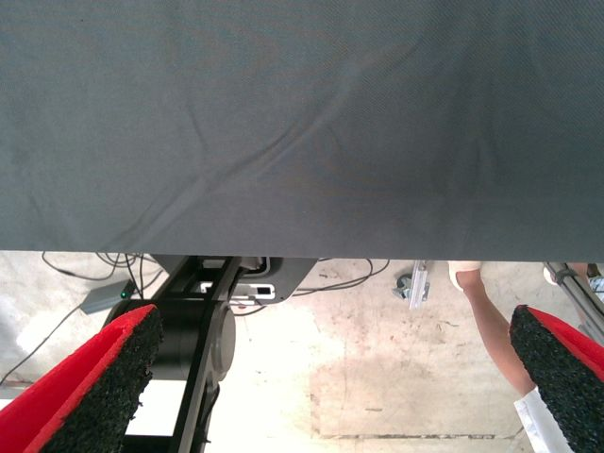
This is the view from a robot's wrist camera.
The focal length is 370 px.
Guess how far the point at (346, 362) is from the lens. Answer in millimetres. A rough figure will do.

1888 millimeters

Please report the distance between the lens and the point at (264, 49). Answer in millimetres. A rough figure will do.

181 millimeters

How far is the point at (553, 410) from where the picture was taken? Answer in millimetres. A rough figure will do.

82 millimeters

